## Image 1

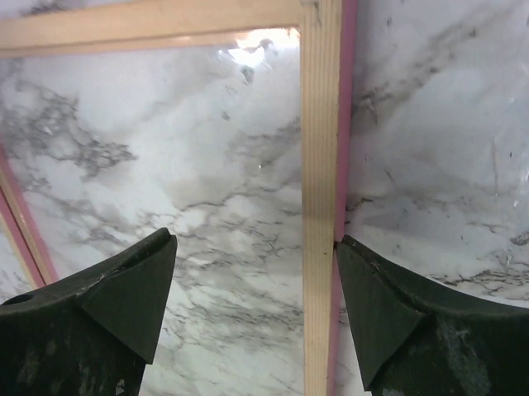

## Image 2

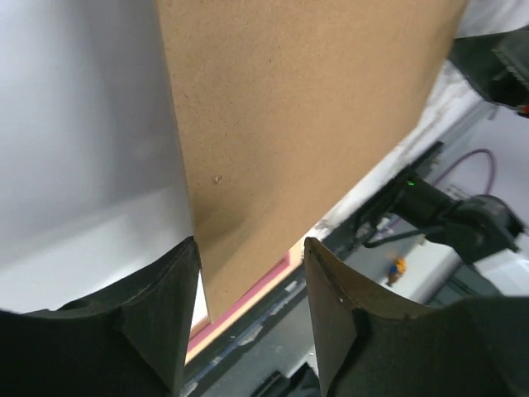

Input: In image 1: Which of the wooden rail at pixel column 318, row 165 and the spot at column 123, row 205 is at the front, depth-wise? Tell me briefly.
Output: Looks like the wooden rail at pixel column 318, row 165.
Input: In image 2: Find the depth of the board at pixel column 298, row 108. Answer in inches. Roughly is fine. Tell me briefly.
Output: Around 6 in.
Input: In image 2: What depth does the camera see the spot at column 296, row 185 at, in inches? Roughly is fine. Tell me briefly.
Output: 8 in or so.
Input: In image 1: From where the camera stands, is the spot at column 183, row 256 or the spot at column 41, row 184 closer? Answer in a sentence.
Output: I'd say the spot at column 183, row 256.
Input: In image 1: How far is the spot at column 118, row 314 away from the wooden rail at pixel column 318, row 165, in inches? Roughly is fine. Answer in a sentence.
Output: That's roughly 4 in.
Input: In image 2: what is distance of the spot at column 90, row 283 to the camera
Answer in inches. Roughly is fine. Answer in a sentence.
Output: It's about 7 in away.
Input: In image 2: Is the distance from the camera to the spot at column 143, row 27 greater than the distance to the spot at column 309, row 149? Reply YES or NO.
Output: NO
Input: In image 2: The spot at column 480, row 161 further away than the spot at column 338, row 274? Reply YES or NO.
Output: YES
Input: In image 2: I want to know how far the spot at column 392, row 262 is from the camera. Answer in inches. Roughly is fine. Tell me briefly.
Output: About 34 in.
